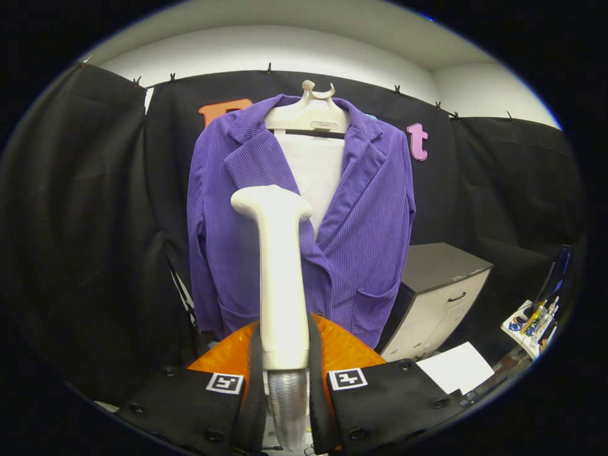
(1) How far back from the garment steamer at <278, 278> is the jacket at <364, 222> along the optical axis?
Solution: 25.0 centimetres
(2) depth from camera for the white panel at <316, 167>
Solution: 34.7 centimetres
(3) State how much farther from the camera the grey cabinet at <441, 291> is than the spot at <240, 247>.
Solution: 16.6 centimetres
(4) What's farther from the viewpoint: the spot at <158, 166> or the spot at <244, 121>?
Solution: The spot at <158, 166>
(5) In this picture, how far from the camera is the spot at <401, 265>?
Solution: 41.1 centimetres
